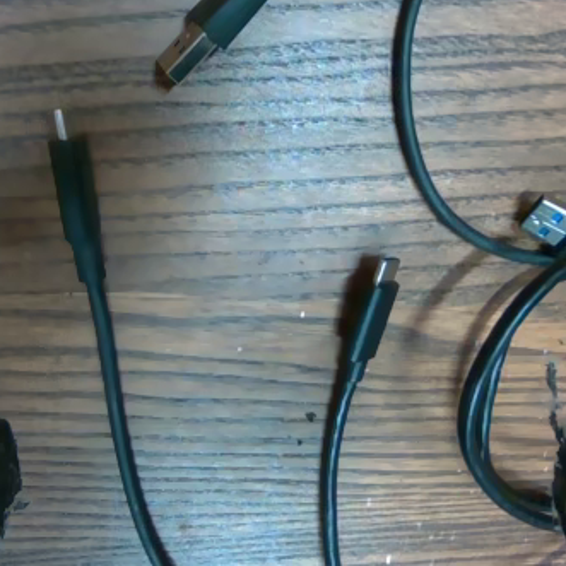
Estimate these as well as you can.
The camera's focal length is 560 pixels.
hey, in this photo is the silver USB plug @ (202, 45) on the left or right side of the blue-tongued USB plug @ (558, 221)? Left
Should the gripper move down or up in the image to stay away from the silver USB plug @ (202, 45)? Down
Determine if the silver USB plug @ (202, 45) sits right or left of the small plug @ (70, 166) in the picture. Right
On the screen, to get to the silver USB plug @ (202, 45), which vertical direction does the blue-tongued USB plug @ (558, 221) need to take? Up
